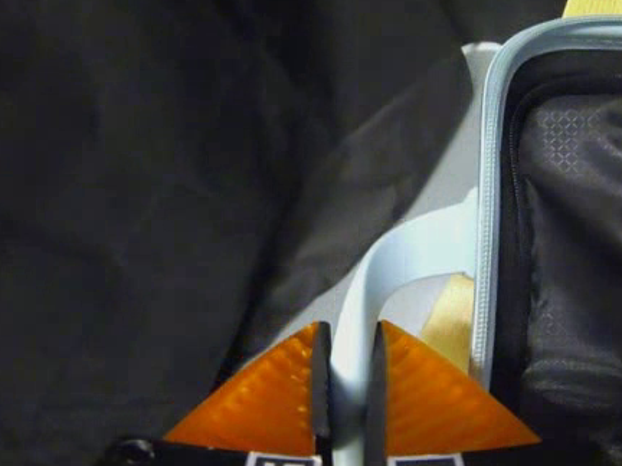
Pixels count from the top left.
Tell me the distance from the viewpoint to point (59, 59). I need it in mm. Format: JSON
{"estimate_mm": 316}
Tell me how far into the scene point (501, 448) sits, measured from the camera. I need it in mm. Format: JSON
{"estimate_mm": 74}
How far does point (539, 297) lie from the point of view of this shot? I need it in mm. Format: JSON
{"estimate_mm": 157}
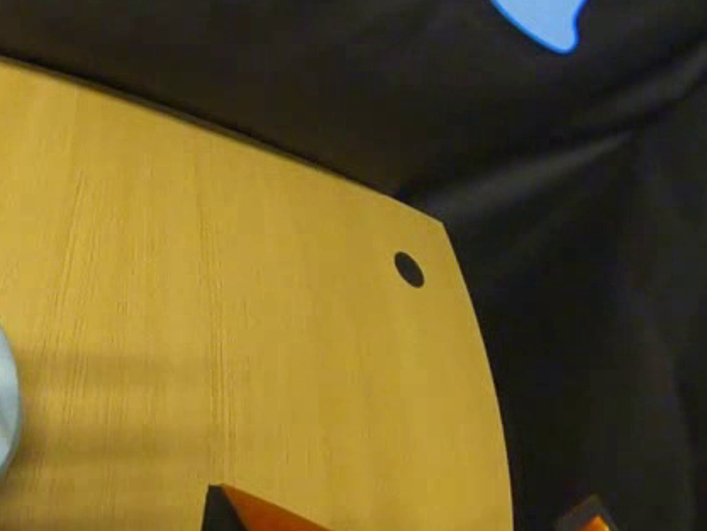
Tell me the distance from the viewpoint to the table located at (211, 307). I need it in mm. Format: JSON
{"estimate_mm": 437}
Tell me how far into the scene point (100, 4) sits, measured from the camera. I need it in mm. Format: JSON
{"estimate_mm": 429}
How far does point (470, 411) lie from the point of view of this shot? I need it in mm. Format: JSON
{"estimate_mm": 614}
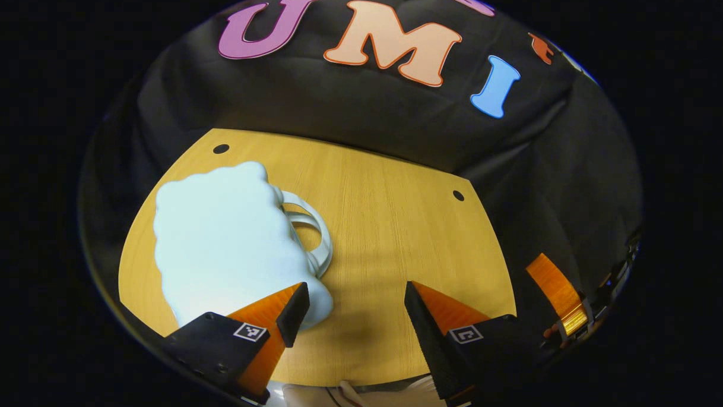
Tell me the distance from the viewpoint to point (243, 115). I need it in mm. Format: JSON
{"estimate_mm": 487}
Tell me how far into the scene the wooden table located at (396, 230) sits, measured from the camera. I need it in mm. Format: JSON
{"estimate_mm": 438}
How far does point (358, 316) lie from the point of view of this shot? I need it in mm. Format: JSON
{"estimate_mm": 280}
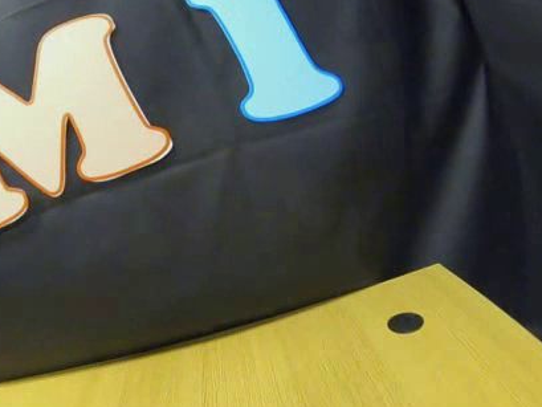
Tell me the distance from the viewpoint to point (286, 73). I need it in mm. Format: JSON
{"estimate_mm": 661}
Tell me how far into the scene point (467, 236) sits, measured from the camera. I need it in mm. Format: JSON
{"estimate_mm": 766}
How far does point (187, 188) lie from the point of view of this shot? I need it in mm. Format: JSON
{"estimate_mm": 651}
